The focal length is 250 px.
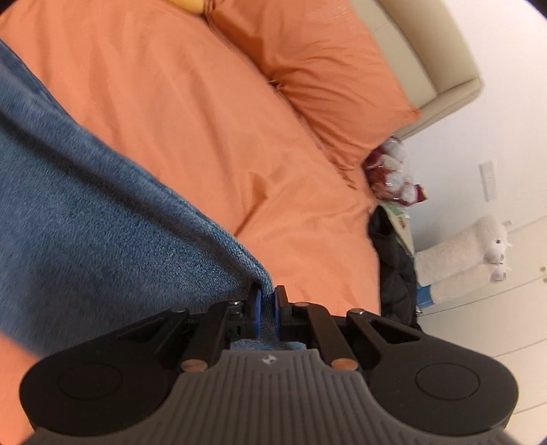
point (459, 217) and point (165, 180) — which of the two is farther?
point (459, 217)

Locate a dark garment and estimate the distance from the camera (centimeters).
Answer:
(393, 260), 62.1 centimeters

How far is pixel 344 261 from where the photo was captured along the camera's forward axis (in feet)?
1.579

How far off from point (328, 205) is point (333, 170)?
0.136 meters

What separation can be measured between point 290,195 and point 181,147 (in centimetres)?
19.4

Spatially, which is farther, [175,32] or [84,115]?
[175,32]

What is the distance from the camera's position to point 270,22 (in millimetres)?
429

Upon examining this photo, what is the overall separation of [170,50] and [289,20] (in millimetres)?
292

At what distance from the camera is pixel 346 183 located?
0.631 metres

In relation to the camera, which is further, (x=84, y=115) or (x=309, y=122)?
(x=309, y=122)

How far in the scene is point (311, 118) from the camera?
1.893 ft

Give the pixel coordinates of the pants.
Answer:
(85, 212)

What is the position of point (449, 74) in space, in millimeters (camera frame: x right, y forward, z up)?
(648, 633, 581)

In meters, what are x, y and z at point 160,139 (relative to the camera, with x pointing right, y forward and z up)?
(-0.135, 0.269, 0.111)

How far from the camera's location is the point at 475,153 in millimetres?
907

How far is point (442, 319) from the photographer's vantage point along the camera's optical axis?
140.5 centimetres

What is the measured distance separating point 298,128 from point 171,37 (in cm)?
34.2

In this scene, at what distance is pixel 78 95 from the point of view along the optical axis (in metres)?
0.195

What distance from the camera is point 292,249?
0.374 m
